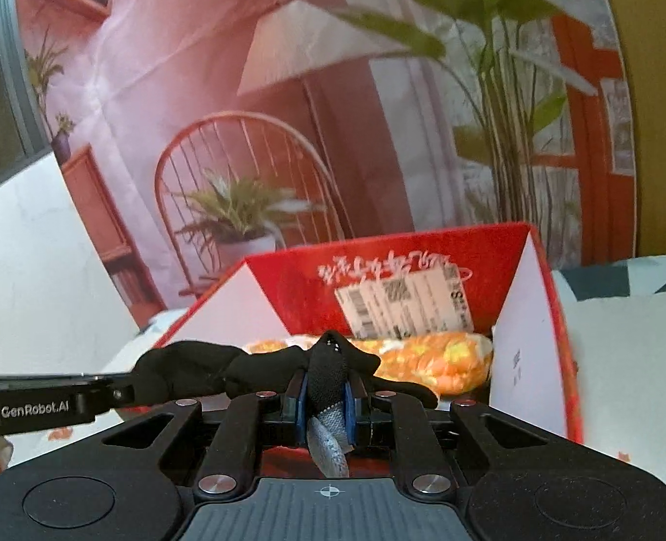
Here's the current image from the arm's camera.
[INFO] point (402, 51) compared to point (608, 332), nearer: Point (608, 332).
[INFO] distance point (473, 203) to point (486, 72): 8.4 inches.
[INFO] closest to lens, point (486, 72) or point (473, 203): Point (486, 72).
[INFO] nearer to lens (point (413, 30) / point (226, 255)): Point (413, 30).
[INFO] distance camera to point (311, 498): 2.0 inches.
